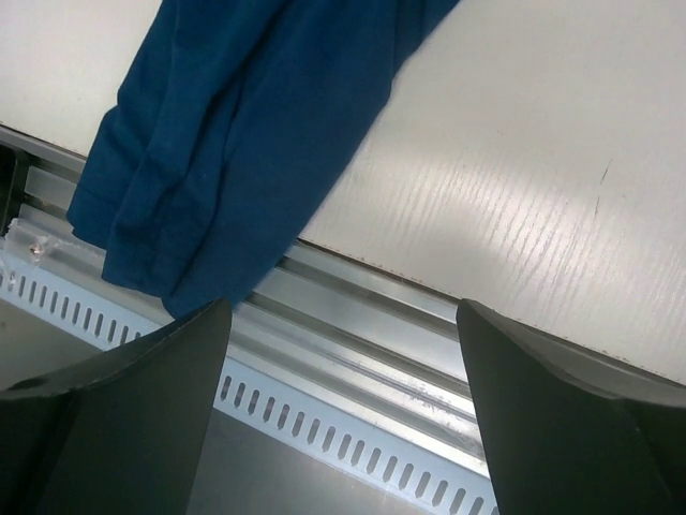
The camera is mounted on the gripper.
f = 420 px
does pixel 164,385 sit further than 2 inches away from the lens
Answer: yes
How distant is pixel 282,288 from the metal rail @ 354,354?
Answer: 2.5 inches
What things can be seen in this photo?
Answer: A blue cloth, a pale tabletop, metal rails, a light slotted strip and two dark gripper fingers are in view.
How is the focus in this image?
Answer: Fairly sharp, slightly soft in places
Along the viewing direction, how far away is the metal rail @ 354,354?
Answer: 10.3 inches
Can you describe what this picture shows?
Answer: Seen from a gripper's camera, a piece of blue fabric lies across a pale surface and hangs over the metal rails along its edge.
